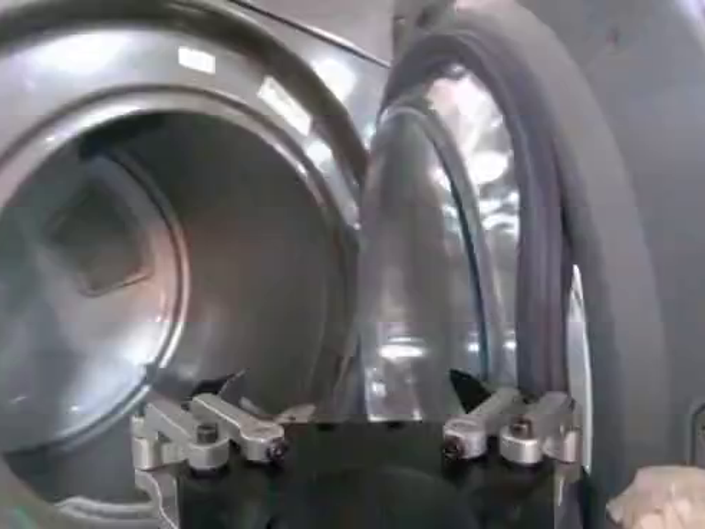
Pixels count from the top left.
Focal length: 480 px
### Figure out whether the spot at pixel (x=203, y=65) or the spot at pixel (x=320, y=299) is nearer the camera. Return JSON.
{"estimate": "spot at pixel (x=203, y=65)"}

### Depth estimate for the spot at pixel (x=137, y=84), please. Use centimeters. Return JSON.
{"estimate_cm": 39.2}

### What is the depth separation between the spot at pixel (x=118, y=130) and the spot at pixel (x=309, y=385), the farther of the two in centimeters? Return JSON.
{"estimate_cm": 20.8}

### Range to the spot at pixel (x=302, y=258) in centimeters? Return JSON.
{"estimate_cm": 57.5}

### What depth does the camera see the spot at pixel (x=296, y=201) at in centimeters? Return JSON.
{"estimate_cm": 54.3}

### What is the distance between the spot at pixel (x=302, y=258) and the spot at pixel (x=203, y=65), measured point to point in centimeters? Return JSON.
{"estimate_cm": 23.9}

